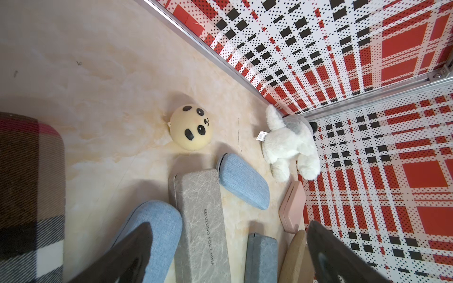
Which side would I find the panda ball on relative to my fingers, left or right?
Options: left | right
left
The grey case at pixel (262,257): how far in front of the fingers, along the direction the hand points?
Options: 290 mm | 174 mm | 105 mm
105 mm
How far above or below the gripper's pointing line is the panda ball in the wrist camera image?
3 mm up.
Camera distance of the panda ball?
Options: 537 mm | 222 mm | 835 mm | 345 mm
222 mm
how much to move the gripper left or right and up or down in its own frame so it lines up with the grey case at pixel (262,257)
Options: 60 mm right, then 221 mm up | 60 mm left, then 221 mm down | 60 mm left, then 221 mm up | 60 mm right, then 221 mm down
60 mm right, then 221 mm down
